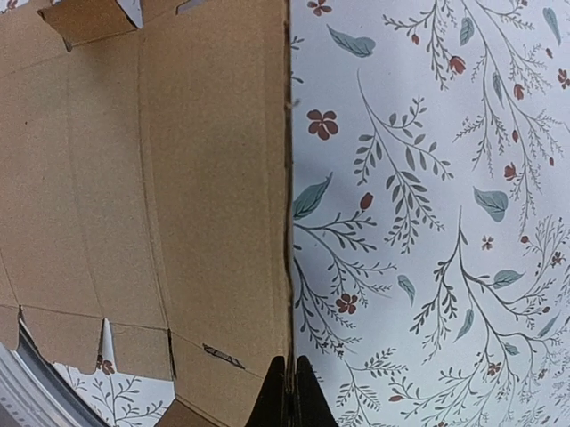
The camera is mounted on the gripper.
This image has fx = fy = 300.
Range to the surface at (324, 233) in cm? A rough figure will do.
17 cm
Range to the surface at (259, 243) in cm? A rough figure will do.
12 cm
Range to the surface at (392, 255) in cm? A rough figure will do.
17 cm
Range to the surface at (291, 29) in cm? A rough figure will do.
14 cm
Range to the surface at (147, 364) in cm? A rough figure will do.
18 cm
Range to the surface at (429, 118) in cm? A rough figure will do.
15 cm
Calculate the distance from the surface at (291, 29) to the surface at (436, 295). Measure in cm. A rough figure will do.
18 cm
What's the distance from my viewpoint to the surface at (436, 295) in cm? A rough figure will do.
18 cm
